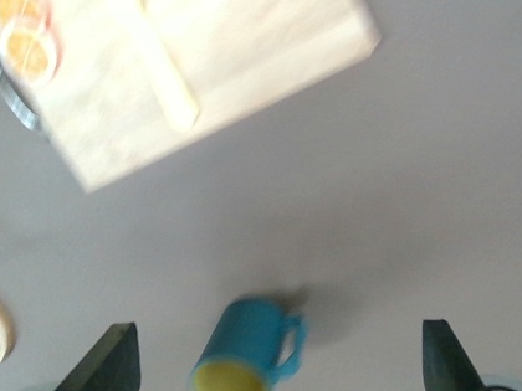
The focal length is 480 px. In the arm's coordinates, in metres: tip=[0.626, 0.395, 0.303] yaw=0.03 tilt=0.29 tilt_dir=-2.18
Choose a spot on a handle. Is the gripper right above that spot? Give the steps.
Handle: pixel (293, 322)
Going straight down, the gripper lands at: (354, 107)
Offset right in the image ≈ -0.060 m
Offset up in the image ≈ -0.240 m
Image right, in the arm's axes = (cos(yaw), sin(yaw)) = (cos(0.03), sin(0.03)) = (1.000, 0.030)
Image up, in the arm's axes = (-sin(yaw), cos(yaw)) = (-0.030, 1.000)
Move = offset right × image right + offset up × image up = -0.060 × (1.000, 0.030) + (-0.240) × (-0.030, 1.000) = (-0.053, -0.242) m
Goal = tip + move = (0.626, 0.395) + (-0.053, -0.242) = (0.573, 0.153) m
Length of the move = √((-0.053)² + (-0.242)²) = 0.248 m
Lined up (within 0.02 m)? 0.248 ≥ 0.02, so no
